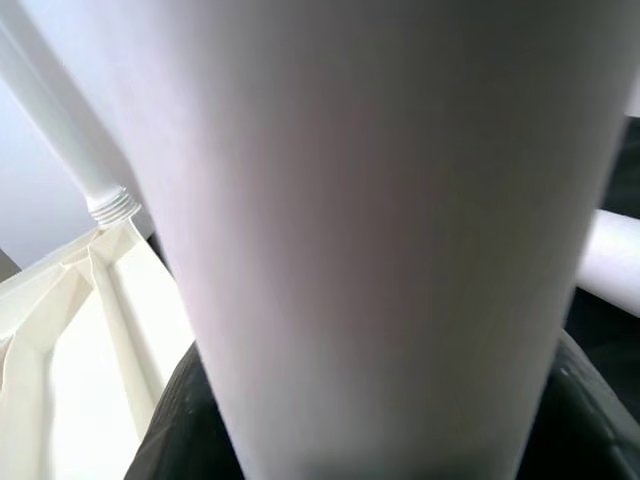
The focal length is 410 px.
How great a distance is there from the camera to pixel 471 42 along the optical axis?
39 mm

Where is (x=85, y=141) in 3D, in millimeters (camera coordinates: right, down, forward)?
(-262, -105, 447)

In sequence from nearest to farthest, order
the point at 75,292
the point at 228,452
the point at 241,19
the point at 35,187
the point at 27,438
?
the point at 241,19
the point at 228,452
the point at 27,438
the point at 75,292
the point at 35,187

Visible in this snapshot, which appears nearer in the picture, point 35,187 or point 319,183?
point 319,183

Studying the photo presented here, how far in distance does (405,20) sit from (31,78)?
0.49 metres

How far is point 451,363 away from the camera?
5.4cm

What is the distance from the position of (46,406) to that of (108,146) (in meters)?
0.33

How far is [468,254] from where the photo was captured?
0.154ft

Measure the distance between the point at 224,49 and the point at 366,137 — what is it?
0.055ft

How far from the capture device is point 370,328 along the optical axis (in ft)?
0.17

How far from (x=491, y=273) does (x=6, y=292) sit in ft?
1.61

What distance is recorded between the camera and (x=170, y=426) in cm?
5.9

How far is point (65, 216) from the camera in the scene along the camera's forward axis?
19.51 inches

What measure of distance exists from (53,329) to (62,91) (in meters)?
0.27

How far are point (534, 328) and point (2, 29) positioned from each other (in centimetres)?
51.6

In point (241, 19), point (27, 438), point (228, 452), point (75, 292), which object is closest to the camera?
point (241, 19)

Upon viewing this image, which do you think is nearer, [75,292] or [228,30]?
[228,30]

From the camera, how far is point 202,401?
63mm

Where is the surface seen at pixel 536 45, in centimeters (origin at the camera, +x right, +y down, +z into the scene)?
(2.1, -1.9, 3.9)

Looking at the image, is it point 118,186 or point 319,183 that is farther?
point 118,186

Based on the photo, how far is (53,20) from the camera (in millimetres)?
414

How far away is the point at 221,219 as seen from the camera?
48 millimetres

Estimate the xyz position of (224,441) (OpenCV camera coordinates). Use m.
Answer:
(-0.015, 0.033, 0.064)
